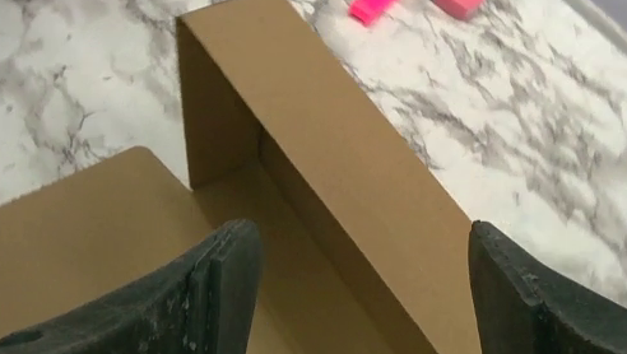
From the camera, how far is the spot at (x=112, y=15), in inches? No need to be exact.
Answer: I'd say 20 inches.
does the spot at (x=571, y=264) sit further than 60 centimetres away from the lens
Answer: No.
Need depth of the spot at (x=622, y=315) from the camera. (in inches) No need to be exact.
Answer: Looks like 3 inches.
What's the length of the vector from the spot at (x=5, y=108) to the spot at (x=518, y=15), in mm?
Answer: It comes to 496 millimetres.
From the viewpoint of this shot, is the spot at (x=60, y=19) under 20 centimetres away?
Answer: No.
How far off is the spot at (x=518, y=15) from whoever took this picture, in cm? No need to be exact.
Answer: Depth: 58 centimetres.
